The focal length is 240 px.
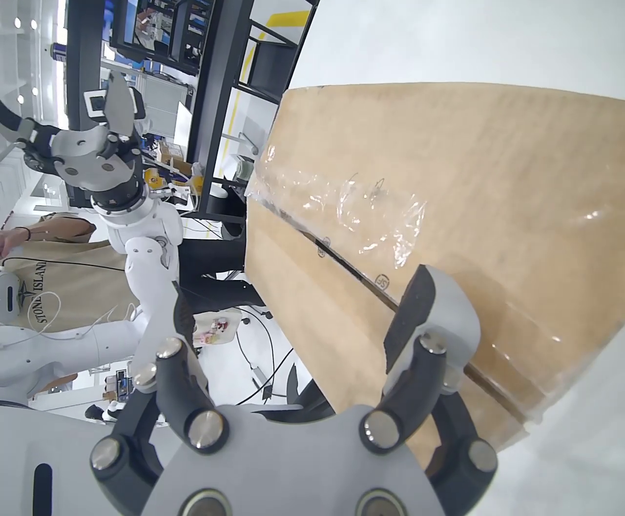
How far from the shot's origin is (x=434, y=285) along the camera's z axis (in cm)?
8.8

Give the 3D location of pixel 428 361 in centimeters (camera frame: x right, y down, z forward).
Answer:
(3.6, 3.1, 7.0)

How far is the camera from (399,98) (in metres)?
0.144

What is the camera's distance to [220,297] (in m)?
0.955

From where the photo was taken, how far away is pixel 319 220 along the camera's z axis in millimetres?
199

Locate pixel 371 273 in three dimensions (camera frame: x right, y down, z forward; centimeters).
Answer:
(4.0, 1.1, 15.2)

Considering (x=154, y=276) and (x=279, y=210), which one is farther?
(x=154, y=276)

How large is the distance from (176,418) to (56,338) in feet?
1.905

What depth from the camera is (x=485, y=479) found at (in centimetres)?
5.4

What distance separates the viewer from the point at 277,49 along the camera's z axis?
148.4 cm

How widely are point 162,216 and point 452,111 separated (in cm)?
39.4

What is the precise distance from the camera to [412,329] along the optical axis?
0.085m

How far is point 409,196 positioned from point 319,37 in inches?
21.41

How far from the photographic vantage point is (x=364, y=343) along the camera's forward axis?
0.506ft

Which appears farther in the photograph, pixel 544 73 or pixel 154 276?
pixel 154 276

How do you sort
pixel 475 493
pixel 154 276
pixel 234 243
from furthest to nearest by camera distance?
pixel 234 243, pixel 154 276, pixel 475 493

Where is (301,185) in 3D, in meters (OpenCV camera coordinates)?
(-0.007, -0.068, 0.221)

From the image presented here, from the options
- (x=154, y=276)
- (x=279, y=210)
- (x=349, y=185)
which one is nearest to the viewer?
(x=349, y=185)

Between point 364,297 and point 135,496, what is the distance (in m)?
0.135

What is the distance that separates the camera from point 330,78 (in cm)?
43.8

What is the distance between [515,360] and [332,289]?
11.6 cm

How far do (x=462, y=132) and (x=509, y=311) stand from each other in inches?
3.55

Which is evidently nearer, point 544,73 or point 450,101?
point 450,101
